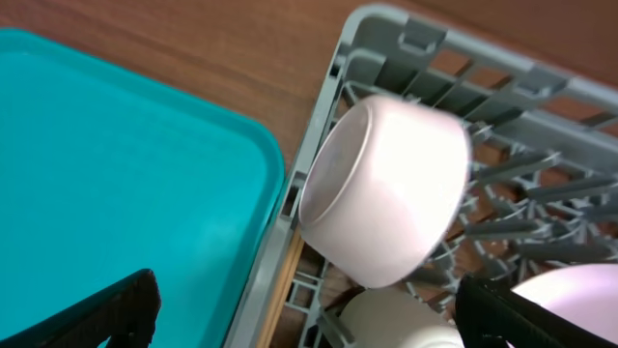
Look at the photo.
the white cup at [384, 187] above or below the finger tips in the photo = Above.
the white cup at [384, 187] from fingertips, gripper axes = Right by 3.6 cm; up by 0.4 cm; forward by 5.9 cm.
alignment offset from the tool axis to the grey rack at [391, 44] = Right by 6.4 cm; up by 6.1 cm.
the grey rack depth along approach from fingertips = 18.7 cm.
